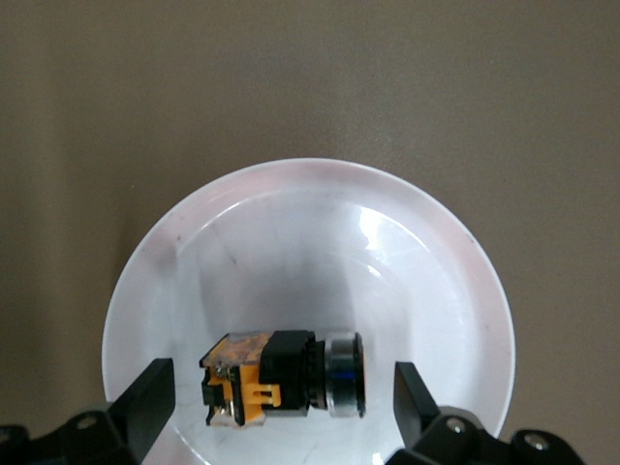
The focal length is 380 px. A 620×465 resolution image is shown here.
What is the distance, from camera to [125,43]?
17.3 centimetres

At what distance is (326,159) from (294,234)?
4.0 centimetres

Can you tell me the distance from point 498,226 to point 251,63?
0.465ft

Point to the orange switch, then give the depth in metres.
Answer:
[280, 378], 0.148 metres

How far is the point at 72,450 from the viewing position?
0.095 m

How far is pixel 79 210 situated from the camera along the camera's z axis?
0.591ft

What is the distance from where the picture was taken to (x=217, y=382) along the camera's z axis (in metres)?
0.152

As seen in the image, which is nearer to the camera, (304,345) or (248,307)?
(304,345)

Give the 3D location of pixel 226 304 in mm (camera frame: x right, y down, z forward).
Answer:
(-42, 34, 182)

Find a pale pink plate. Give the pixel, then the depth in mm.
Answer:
(310,242), 179 mm

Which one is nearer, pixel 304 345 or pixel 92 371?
pixel 304 345

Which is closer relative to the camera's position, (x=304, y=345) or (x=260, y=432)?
(x=304, y=345)

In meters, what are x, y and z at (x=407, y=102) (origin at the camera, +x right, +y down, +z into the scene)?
(0.045, -0.062, 0.177)

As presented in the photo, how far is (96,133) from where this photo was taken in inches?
6.97

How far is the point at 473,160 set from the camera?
0.179 meters

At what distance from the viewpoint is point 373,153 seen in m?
0.179

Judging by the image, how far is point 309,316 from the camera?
0.184 metres

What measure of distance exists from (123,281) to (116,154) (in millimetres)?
61

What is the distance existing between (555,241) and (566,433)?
10.0 cm
